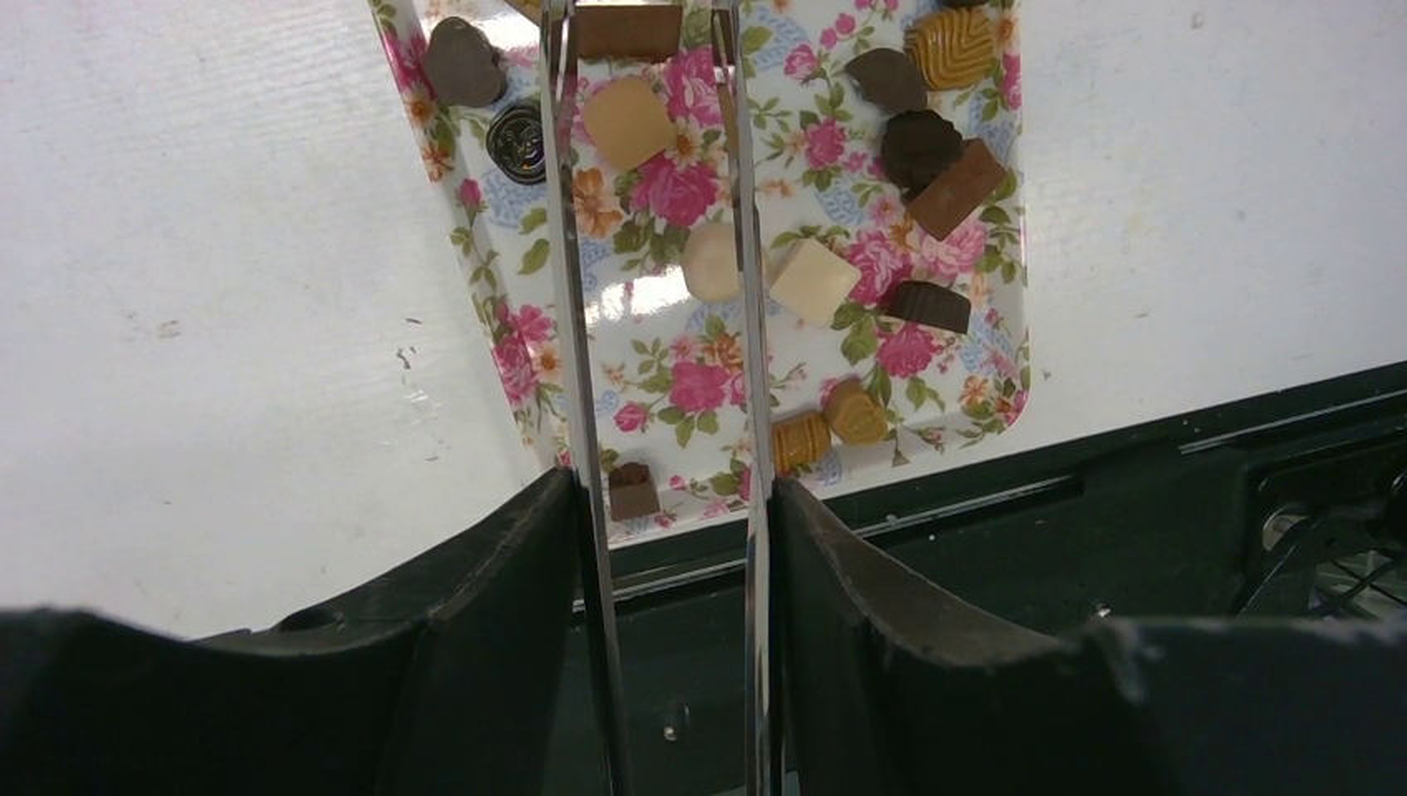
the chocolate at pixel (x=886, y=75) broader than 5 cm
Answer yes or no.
No
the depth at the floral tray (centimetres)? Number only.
32.1
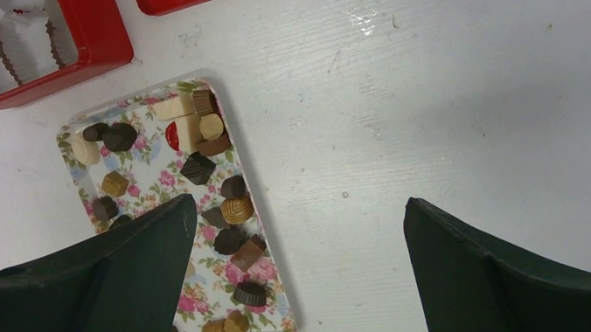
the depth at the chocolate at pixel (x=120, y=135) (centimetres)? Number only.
39.3
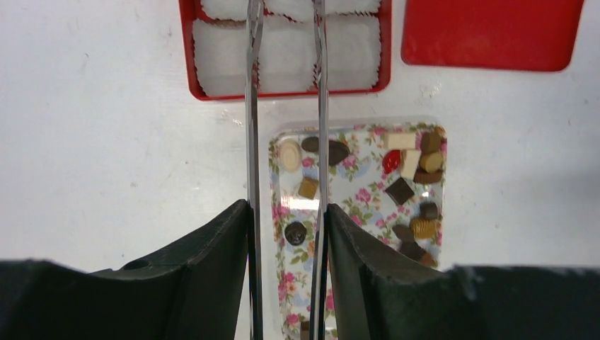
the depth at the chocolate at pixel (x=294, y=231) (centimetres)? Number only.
38.4
